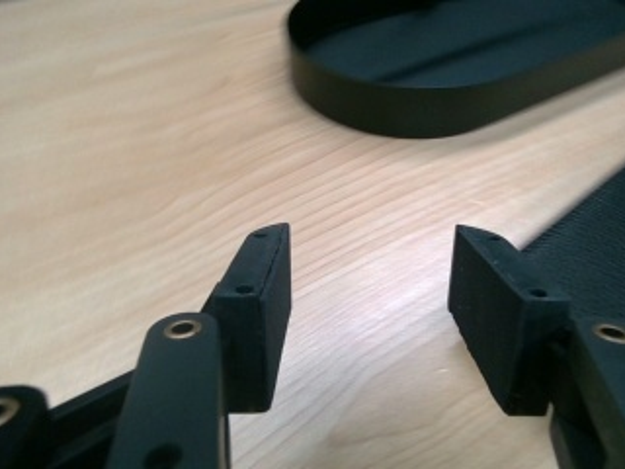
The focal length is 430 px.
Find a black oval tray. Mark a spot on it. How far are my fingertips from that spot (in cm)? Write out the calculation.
Where the fingertips would meet: pixel (368, 262), depth ≈ 11.4 cm
Black oval tray: pixel (413, 69), depth ≈ 28.0 cm
Ahead = object depth - fingertip depth = 28.0 - 11.4 = 16.6 cm
Right of the fingertips ≈ 4.4 cm
Down from the fingertips ≈ -11.7 cm
Total distance = √(ahead² + right² + down²) = √(16.6² + 4.4² + (-11.7)²) = 20.8 cm
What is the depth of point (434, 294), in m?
0.165
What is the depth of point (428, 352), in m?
0.148
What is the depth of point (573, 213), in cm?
18.5
